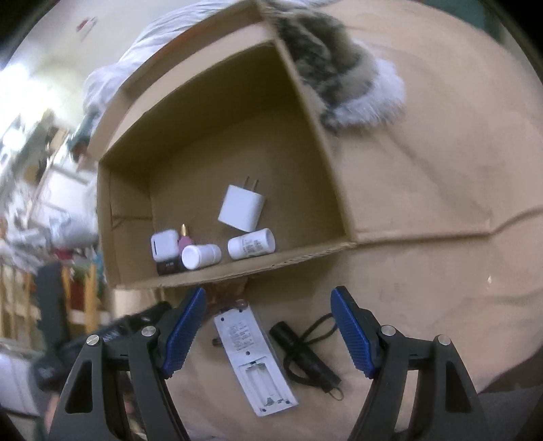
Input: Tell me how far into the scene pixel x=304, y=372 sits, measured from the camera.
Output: 0.172 meters, roughly.
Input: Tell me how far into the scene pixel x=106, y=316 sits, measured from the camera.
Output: 1.114 meters, roughly.
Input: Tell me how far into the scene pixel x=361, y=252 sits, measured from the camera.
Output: 0.188 meters, roughly.
